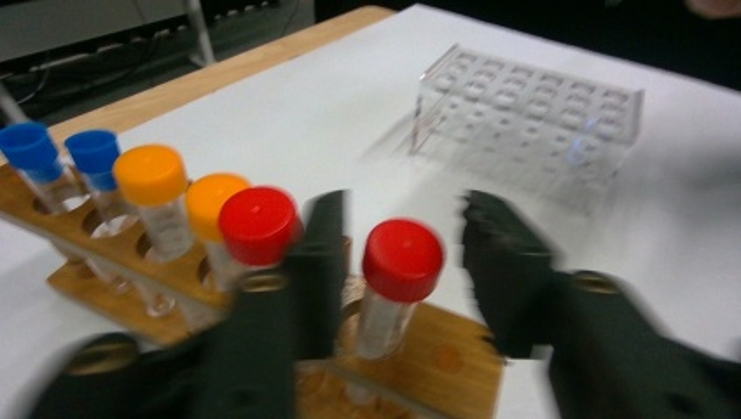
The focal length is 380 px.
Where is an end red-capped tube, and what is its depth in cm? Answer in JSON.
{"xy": [261, 227], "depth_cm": 8.6}
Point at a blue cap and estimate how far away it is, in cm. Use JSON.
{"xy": [27, 145], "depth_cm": 13.8}
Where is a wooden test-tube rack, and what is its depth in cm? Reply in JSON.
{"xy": [439, 377], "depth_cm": 11.8}
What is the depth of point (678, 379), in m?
0.049
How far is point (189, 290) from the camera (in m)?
0.137
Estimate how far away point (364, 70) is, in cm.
45.7
